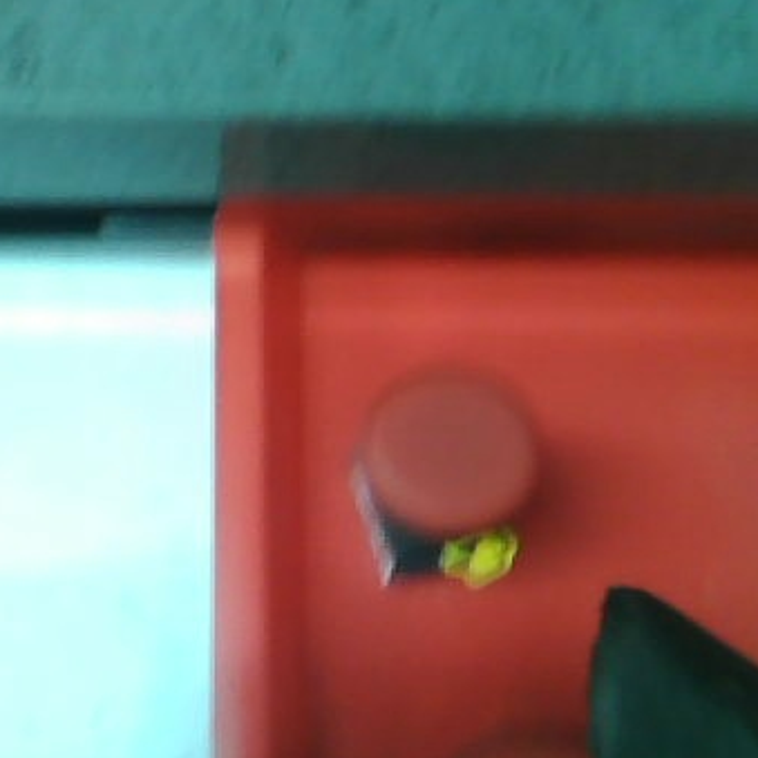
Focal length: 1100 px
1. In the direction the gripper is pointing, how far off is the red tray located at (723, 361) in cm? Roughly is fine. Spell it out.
Twenty centimetres.
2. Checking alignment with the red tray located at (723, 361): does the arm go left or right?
Right.
